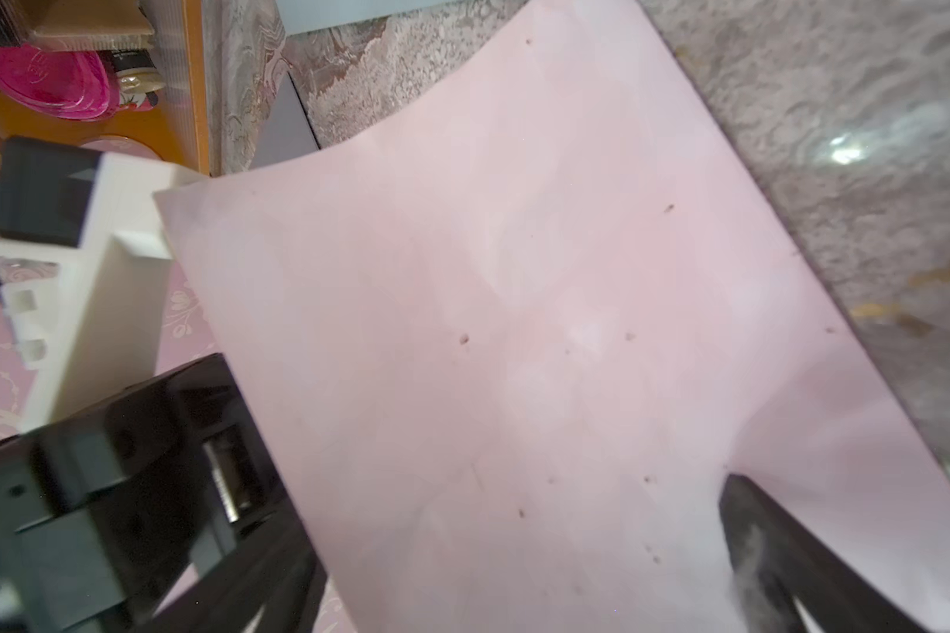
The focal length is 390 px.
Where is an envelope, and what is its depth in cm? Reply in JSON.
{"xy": [493, 219], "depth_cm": 11.7}
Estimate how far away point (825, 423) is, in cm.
8.7
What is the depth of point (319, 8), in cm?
18.8
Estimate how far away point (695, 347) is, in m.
0.094
